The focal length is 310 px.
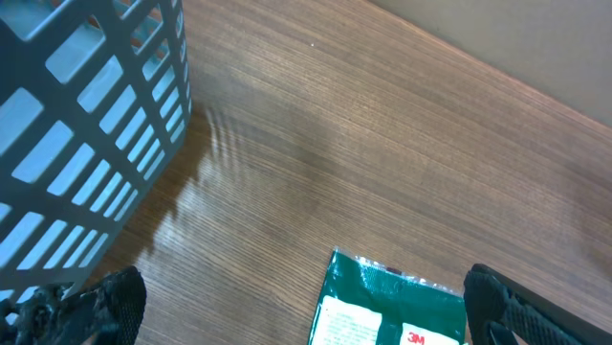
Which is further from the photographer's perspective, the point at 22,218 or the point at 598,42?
the point at 598,42

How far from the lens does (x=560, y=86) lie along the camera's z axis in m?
0.396

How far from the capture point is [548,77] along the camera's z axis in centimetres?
39.3

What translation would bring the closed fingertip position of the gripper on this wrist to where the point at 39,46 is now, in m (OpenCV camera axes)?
(-0.088, -0.076, 0.007)

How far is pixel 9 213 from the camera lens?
0.123 metres

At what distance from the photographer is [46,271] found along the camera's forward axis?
0.555ft

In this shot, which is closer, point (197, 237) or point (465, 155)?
point (197, 237)

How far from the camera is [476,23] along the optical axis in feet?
1.246

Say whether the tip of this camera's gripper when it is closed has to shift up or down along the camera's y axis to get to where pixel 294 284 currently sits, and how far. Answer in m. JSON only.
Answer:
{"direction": "down", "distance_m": 0.066}

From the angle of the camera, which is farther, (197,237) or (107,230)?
(197,237)

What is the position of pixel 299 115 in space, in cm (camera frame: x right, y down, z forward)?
(-0.9, -6.4, 34.2)

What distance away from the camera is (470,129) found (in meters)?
0.371

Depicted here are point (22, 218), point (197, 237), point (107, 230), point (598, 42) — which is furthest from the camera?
point (598, 42)

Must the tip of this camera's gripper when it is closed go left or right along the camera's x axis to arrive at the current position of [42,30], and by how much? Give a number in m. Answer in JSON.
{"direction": "left", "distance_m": 0.086}

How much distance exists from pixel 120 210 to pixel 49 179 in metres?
0.099

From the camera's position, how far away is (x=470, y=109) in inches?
14.99

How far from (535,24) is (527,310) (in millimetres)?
403

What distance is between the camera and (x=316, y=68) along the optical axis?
0.367 meters

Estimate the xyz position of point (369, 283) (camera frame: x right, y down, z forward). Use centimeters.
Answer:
(5.7, 10.1, 28.6)

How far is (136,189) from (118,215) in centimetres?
2.2

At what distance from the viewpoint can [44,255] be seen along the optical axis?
0.521ft

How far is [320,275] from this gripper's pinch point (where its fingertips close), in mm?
201

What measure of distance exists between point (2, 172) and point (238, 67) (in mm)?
271

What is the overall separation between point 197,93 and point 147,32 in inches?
6.60

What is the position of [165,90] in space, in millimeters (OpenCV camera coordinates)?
(-94, -55, 205)

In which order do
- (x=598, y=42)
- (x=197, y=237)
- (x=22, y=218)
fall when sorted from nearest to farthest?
(x=22, y=218) < (x=197, y=237) < (x=598, y=42)

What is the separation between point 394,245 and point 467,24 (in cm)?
29.3
